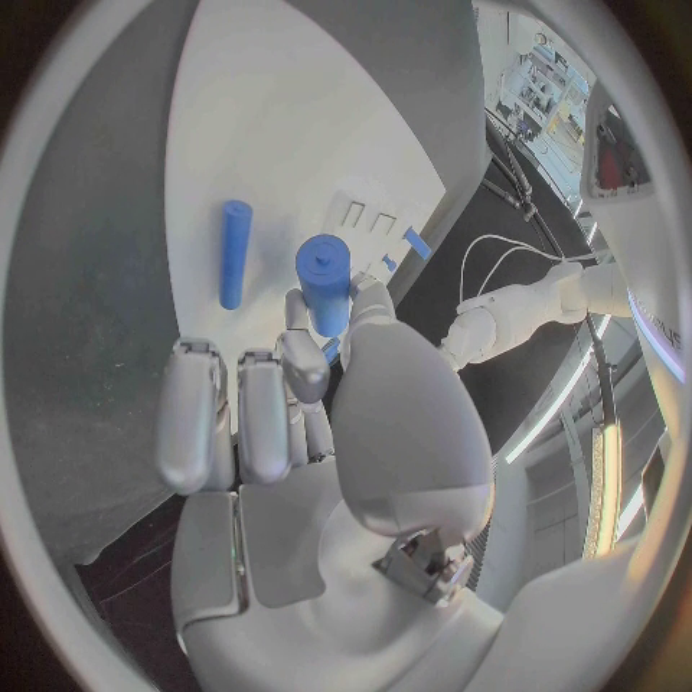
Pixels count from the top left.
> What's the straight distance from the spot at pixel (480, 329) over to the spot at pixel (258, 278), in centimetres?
38.1 cm
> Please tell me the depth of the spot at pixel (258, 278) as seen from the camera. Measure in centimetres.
12.8 cm
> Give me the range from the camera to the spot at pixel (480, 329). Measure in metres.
0.319 m
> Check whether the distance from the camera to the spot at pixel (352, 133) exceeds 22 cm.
no
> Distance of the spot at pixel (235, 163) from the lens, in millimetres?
65 mm
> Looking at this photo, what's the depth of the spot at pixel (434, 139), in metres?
0.155 m
